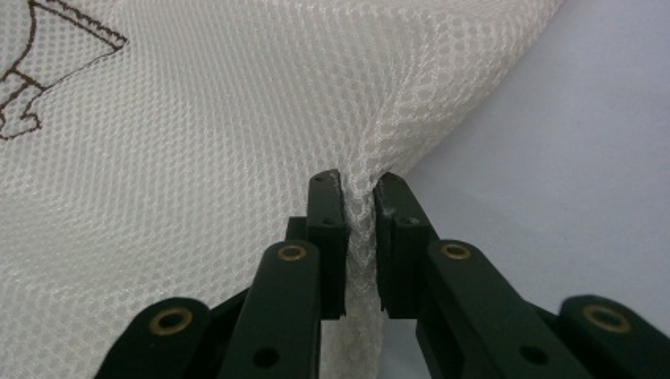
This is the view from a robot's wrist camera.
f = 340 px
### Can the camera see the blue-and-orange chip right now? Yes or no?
no

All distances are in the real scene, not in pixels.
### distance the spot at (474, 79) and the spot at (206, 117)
9.8cm

